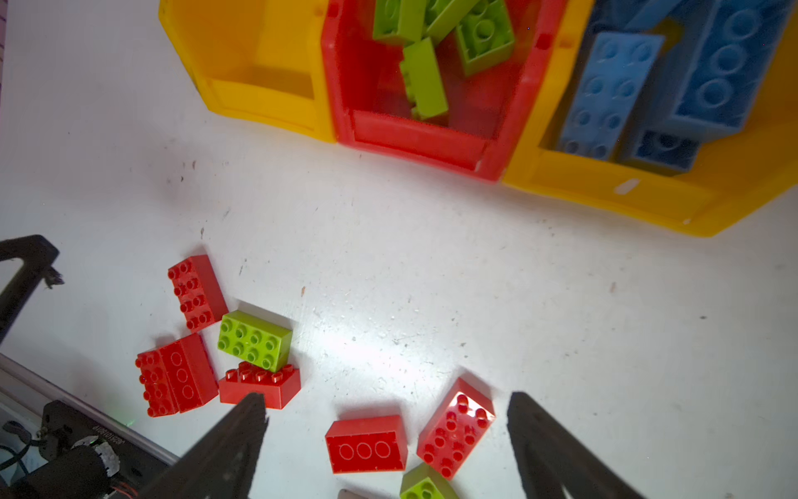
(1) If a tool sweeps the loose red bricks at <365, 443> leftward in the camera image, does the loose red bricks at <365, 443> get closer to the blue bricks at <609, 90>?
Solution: no
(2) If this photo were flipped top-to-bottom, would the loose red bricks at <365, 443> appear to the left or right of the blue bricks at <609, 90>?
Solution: left
